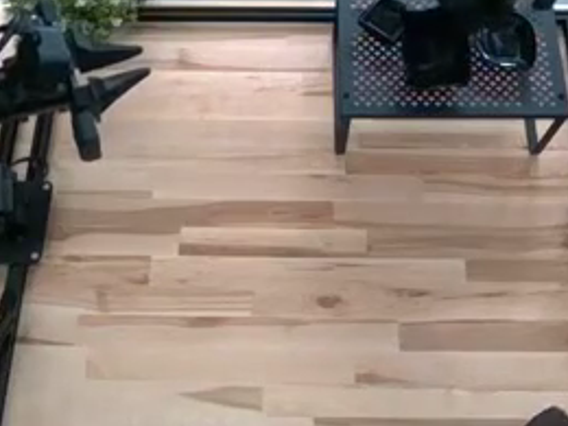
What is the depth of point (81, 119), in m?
0.702
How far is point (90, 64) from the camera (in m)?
0.781
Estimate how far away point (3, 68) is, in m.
0.713
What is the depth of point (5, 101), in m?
0.704
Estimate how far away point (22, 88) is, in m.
0.702
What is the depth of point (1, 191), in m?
0.924
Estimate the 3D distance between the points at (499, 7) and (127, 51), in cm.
45.9
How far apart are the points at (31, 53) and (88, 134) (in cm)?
9.5
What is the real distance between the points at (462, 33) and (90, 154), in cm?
49.2
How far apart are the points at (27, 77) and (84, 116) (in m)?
0.068
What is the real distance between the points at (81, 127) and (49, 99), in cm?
5.7
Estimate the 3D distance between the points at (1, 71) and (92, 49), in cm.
9.6
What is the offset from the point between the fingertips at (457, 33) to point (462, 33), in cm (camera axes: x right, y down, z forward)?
0.2, 0.2, -1.8
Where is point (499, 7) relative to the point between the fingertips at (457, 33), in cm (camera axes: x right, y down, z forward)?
4.1, -2.6, -5.1
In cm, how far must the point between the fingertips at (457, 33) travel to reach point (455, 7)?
11.8
